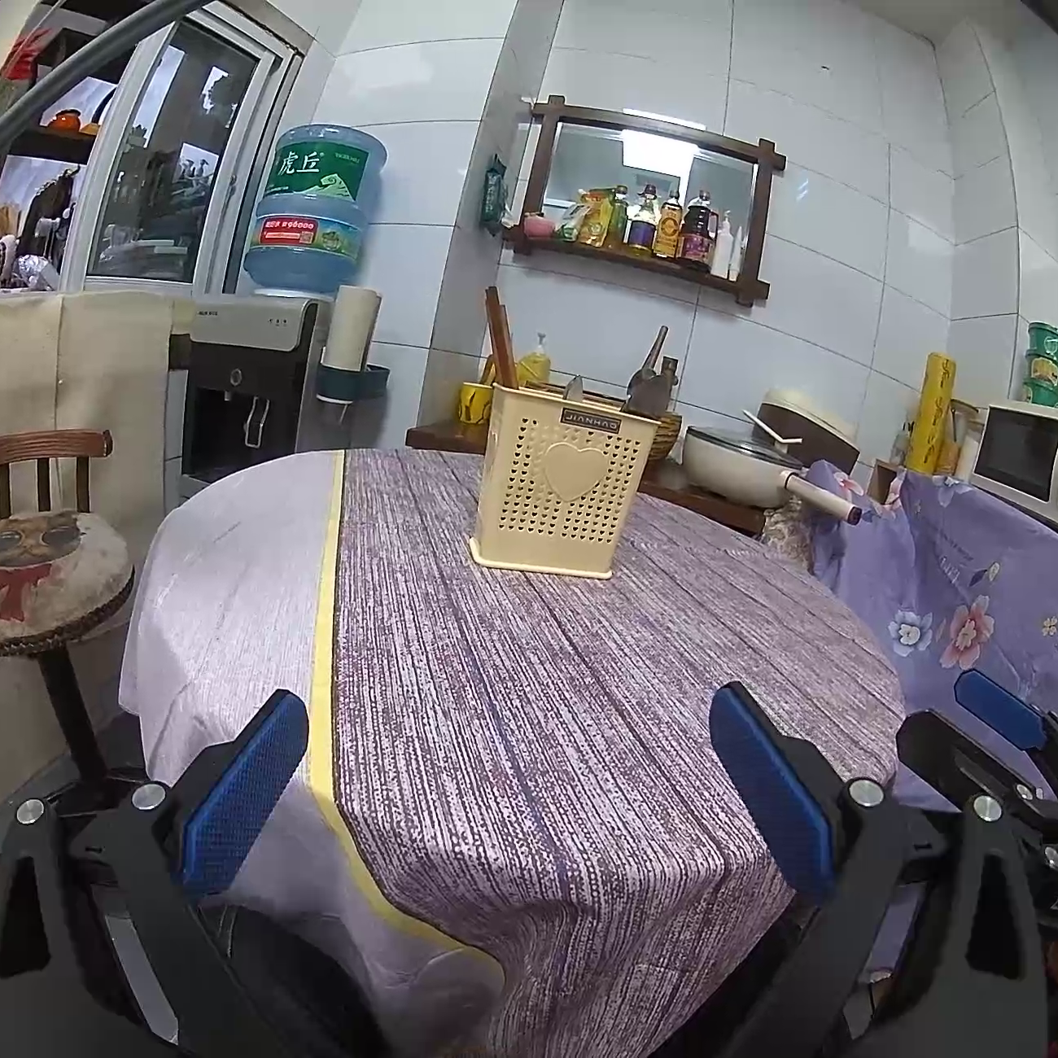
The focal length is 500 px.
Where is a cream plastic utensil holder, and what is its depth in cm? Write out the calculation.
Position in the image: (565, 465)
Opposite edges: (548, 572), (576, 402)
Span in pixels = sqrt((576 - 548)**2 + (572 - 402)**2) = 172 px
Physical span ~ 15.4 cm
Distance = focal length * physical span / span in pixels = 500 * 15.4 / 172 = 44.8 cm
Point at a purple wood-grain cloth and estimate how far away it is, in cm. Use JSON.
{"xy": [533, 791], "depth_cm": 21.1}
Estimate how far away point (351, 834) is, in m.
0.177
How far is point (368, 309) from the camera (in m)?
0.859
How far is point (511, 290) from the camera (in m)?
1.346
